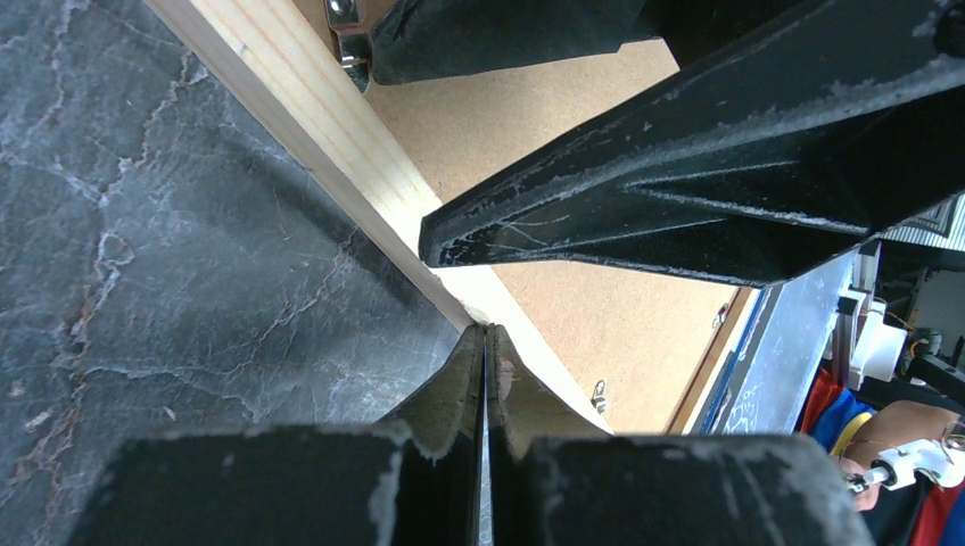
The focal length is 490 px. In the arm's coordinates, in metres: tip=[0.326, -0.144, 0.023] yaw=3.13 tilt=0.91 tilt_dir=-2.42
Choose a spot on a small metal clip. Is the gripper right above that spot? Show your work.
Small metal clip: at (353, 46)
Spot straight below the gripper: (445, 318)
Gap right in the image ≈ -0.034 m
Gap up in the image ≈ 0.079 m
Image right, in the arm's axes = (cos(yaw), sin(yaw)) = (cos(3.13), sin(3.13)) = (-1.000, 0.012)
Image up, in the arm's axes = (-sin(yaw), cos(yaw)) = (-0.012, -1.000)
Move = gap right × image right + gap up × image up = -0.034 × (-1.000, 0.012) + 0.079 × (-0.012, -1.000) = (0.033, -0.079) m
New position = tip + move = (0.326, -0.144) + (0.033, -0.079) = (0.359, -0.223) m
Length of the move = √(0.033² + (-0.079)²) = 0.086 m
Lined up (within 0.02 m)? 0.086 ≥ 0.02, so no
